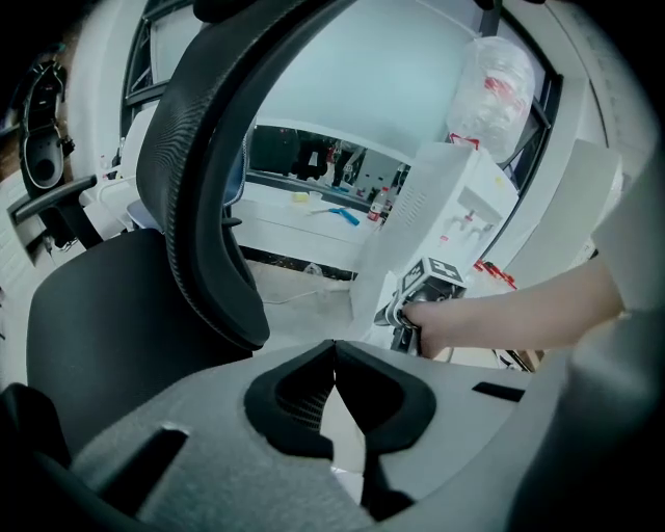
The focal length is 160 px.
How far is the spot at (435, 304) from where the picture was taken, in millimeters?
185 mm.
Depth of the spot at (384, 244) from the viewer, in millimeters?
632 mm or so.
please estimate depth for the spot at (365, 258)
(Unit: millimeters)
Depth: 807 mm.
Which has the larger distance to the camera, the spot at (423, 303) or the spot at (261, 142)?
the spot at (261, 142)
